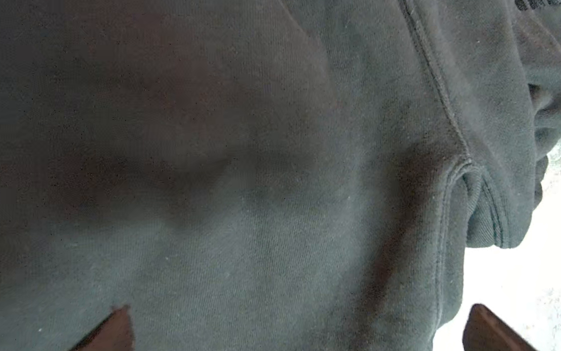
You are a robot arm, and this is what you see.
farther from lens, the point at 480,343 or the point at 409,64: the point at 409,64
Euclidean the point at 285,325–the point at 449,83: 5.8 inches
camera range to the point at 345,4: 6.2 inches
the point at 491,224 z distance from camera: 6.9 inches
